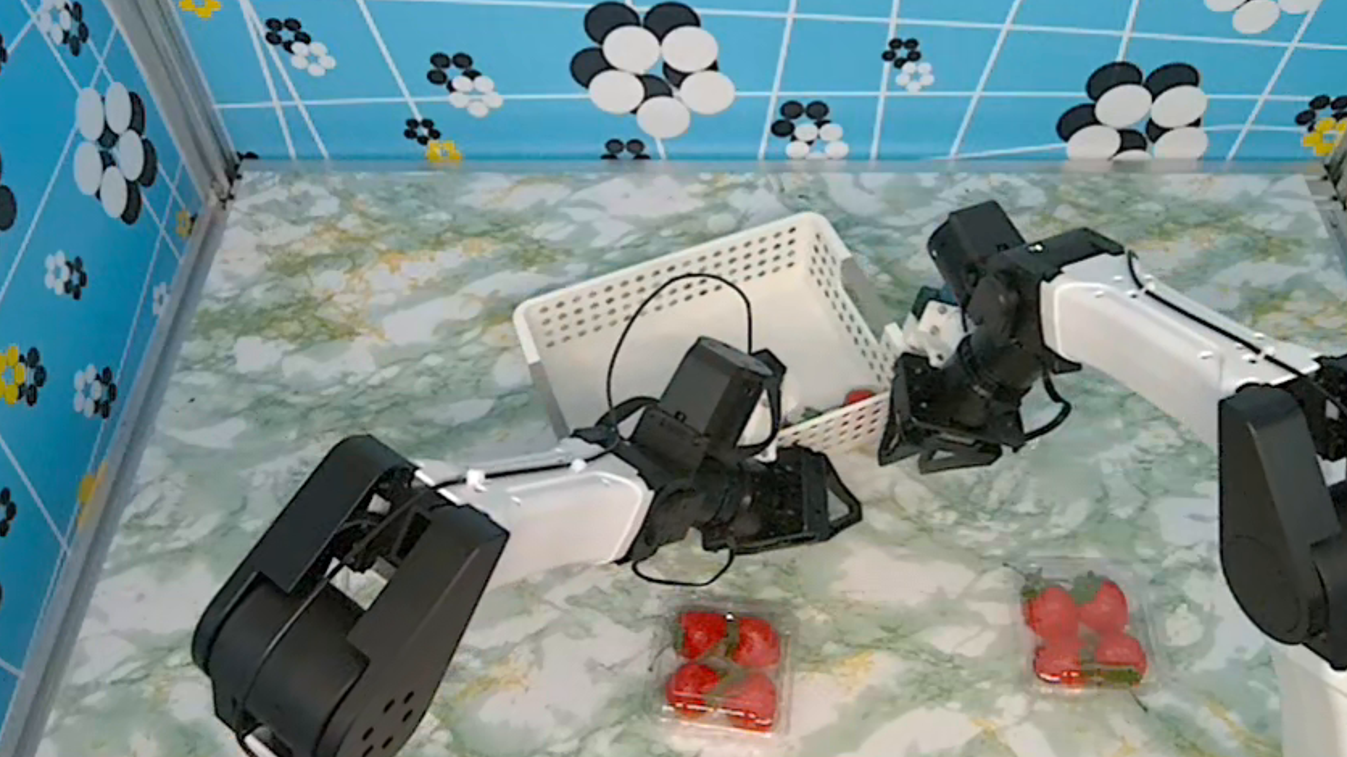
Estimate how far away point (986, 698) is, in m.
0.883
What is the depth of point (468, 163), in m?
1.256
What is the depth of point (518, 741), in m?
0.867
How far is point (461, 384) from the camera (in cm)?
105.9
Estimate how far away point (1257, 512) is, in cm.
57.3
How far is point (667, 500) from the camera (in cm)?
72.0
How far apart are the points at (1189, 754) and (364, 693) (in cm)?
63.6
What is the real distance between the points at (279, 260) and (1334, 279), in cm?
102.3
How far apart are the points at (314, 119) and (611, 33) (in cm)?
33.1
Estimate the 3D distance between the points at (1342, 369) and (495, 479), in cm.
42.1
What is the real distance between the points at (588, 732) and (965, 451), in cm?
34.8
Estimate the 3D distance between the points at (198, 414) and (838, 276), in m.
0.581
